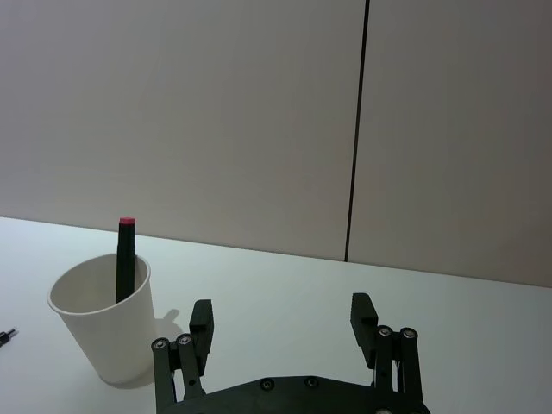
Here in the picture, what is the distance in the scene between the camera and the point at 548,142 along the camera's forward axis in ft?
1.254

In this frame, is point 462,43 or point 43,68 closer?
point 462,43

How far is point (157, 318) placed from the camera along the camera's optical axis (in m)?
0.443

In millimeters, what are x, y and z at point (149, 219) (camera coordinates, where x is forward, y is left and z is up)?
(599, 219, -21)

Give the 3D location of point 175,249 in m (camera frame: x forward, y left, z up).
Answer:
(0.578, 0.168, -0.072)

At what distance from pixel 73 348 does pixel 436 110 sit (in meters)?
0.515

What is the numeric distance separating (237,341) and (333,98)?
322mm

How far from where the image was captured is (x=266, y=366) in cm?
38.5

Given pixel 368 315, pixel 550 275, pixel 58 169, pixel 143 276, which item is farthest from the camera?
pixel 58 169

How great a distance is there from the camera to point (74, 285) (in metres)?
0.344

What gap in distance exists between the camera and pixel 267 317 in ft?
1.456

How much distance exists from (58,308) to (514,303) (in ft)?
1.796

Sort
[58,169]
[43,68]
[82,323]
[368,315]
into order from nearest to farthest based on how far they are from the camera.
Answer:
[368,315]
[82,323]
[43,68]
[58,169]

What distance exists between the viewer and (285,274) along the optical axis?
20.29 inches

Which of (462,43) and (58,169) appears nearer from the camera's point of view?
(462,43)

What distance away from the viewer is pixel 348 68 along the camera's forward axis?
400 mm

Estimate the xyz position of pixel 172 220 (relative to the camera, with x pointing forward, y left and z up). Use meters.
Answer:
(0.586, 0.174, -0.022)

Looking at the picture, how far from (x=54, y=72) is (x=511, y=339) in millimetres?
719

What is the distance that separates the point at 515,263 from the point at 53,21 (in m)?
0.717

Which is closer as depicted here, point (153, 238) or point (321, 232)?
point (321, 232)

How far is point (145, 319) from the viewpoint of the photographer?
0.336 m

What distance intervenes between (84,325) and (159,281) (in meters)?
0.213

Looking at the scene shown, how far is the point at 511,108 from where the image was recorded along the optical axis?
14.75 inches
